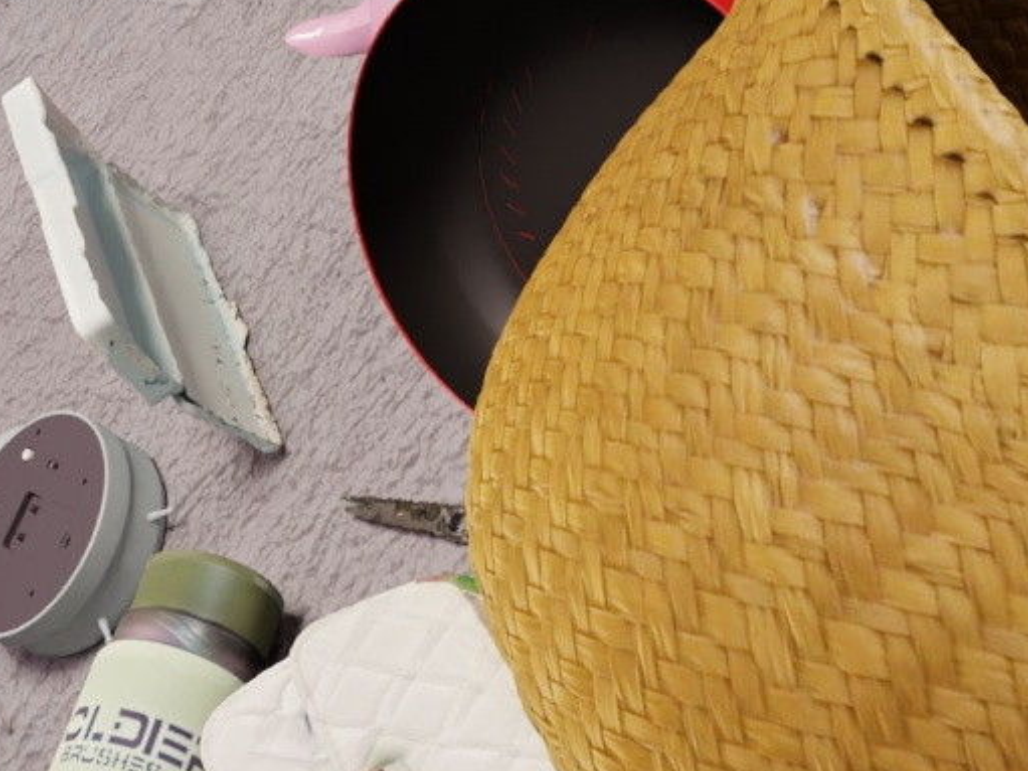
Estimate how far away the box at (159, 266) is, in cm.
90.1
